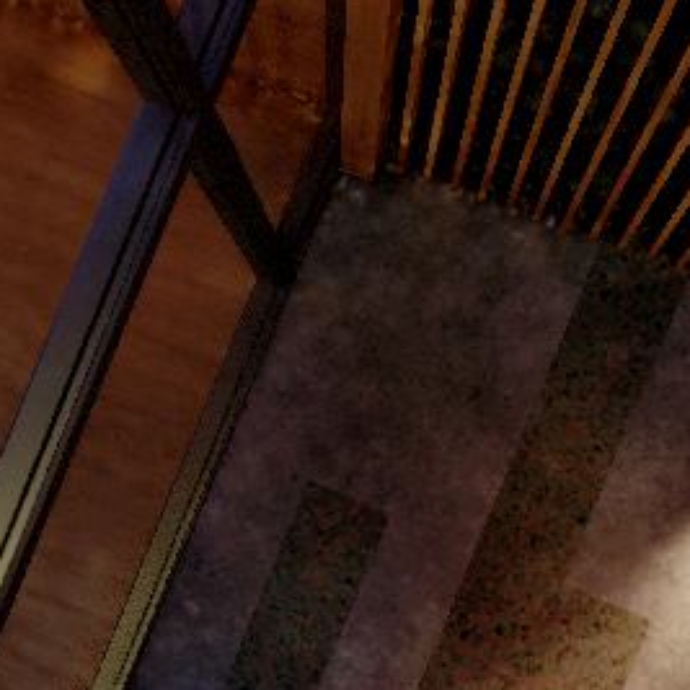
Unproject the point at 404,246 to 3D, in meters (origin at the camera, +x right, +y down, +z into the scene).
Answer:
(0.32, -0.50, 4.82)

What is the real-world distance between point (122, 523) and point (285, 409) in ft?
3.76

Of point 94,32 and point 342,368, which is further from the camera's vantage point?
point 94,32

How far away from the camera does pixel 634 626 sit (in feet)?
14.0

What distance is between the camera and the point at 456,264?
4769 mm

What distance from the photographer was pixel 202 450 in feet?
15.1

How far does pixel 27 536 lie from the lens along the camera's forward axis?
258 cm

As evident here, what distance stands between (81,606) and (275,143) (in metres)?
2.88

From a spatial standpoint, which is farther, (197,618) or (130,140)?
(197,618)

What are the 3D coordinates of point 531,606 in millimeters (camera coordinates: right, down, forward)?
(1006, 1433, 4337)

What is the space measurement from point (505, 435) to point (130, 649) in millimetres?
2423

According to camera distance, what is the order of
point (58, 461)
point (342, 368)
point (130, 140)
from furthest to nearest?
point (342, 368) → point (130, 140) → point (58, 461)

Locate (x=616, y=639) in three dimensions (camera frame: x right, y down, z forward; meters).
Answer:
(1.45, 1.59, 4.27)

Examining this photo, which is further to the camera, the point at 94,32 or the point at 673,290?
the point at 94,32

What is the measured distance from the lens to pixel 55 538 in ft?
15.1

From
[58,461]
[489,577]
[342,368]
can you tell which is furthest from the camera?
[342,368]

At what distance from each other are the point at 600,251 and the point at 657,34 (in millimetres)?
1329

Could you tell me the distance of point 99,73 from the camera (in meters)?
5.19

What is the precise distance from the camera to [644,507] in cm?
440

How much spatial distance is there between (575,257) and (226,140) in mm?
2337

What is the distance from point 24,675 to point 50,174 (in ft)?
9.66

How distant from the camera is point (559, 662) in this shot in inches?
168

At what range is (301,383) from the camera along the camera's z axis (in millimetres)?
4698
